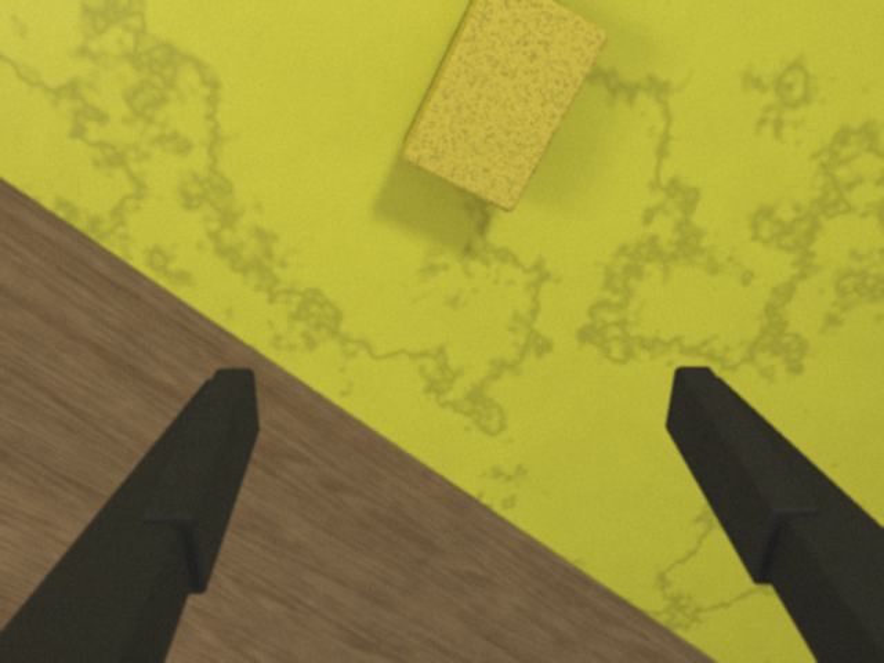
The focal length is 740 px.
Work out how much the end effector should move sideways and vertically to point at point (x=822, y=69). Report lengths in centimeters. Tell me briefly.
20.9 cm right and 2.7 cm up in the tool frame.
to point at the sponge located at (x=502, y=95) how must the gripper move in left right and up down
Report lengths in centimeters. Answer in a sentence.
Jog 3.3 cm right and 2.1 cm up.
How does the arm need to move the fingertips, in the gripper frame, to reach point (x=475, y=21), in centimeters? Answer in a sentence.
I'd say 2.0 cm right, 5.3 cm up and 24.6 cm forward.
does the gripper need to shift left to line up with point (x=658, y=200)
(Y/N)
N.
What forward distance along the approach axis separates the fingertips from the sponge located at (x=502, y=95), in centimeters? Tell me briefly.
Around 24.6 cm to go.
